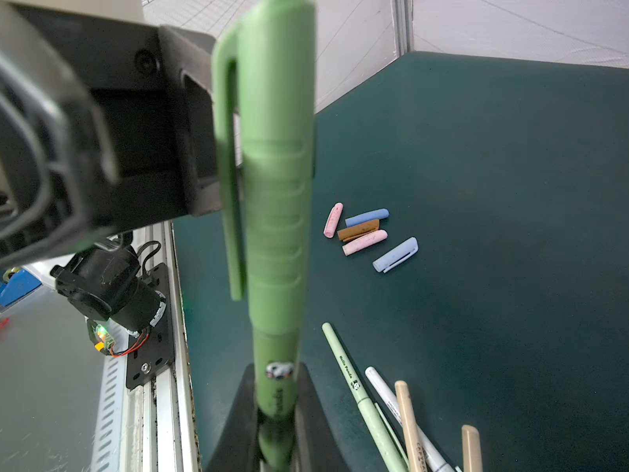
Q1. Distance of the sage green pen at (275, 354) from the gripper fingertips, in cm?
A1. 4.0

